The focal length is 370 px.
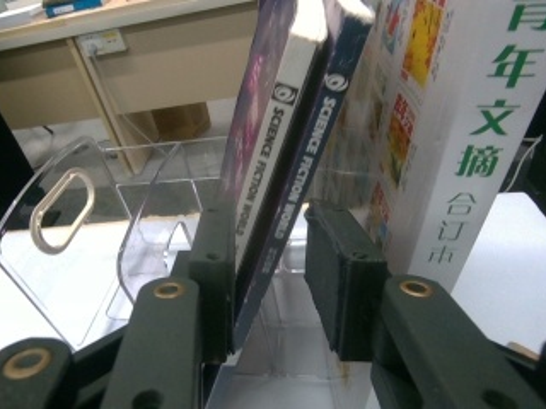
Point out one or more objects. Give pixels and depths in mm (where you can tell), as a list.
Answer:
- thick white book (475, 128): 90 mm
- clear acrylic rack (74, 230)

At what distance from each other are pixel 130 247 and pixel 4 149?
1.38 metres

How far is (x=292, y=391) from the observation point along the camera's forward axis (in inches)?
10.45

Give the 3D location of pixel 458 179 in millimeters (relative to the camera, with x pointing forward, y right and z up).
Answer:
(100, 47, 6)

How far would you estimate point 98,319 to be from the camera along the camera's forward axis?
33.2 cm

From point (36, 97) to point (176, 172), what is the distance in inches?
60.22

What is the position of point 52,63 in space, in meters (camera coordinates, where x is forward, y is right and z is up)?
(1.387, -0.874, 0.558)

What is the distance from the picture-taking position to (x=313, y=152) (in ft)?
0.25

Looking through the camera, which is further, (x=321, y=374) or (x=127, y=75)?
(x=127, y=75)

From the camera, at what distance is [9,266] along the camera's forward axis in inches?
8.63

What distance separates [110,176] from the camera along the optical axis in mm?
306

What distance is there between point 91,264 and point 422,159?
1.250 ft

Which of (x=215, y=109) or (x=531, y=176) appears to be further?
(x=215, y=109)

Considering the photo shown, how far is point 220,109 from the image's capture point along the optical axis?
2139 mm

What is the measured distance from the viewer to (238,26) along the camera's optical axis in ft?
4.34

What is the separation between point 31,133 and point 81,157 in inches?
97.37

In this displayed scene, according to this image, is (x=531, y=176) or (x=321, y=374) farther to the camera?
(x=531, y=176)

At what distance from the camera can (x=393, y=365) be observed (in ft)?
0.24
